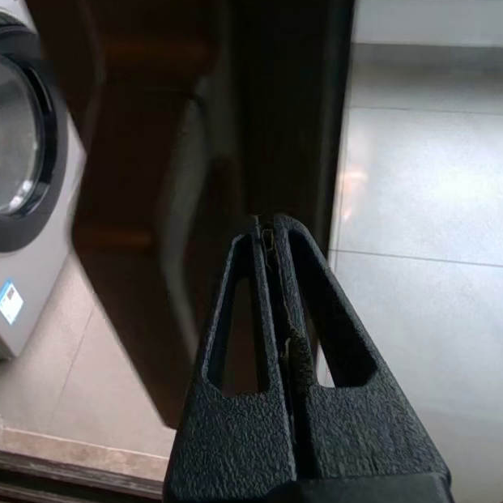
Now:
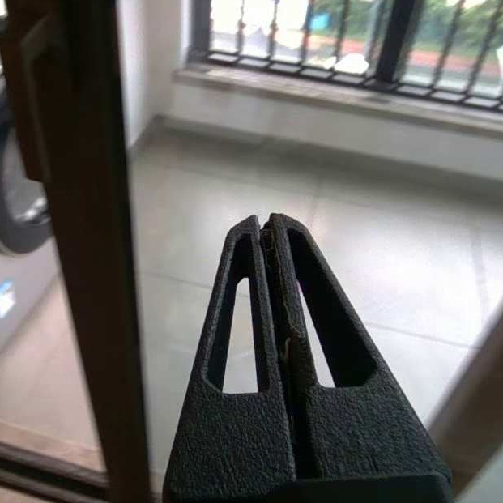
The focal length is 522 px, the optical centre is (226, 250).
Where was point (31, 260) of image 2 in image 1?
[30, 252]
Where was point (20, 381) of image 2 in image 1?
[48, 385]
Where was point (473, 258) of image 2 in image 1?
out of view
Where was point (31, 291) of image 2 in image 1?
[41, 284]
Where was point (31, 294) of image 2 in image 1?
[41, 287]
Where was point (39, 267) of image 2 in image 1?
[42, 258]
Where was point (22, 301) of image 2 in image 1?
[32, 298]
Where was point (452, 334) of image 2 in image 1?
out of view
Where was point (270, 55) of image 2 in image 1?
out of view
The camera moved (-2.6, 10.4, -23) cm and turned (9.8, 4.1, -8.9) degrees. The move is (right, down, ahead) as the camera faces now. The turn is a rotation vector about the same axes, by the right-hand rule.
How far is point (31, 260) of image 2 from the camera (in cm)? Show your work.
In image 1: (30, 252)
Lens distortion: small
Without the rotation = (30, 252) rotated by (-9.8, -4.1, 8.9) degrees = (-21, 308)
Shift in x = -21 - 31 = -52 px
Pixels from centre = -21 - 226 = -247 px
Depth = (focal length * move right - pixels from centre * move ahead) / shift = (522 * (-2.6) - (-247) * (-23)) / (-52) = (-1357.2 - 5681) / (-52) = -7038.2 / (-52) = 135.3 cm
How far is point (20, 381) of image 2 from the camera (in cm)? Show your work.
In image 1: (48, 385)
Lens distortion: small
Without the rotation = (48, 385) rotated by (-9.8, -4.1, 8.9) degrees = (-35, 455)
Shift in y = 455 - 381 = 74 px
Pixels from centre = 455 - 250 = 205 px
Depth = (focal length * move down - pixels from centre * move ahead) / shift = (522 * 10.4 - 205 * (-23)) / 74 = (5428.8 - (-4715)) / 74 = 10143.8 / 74 = 137.1 cm
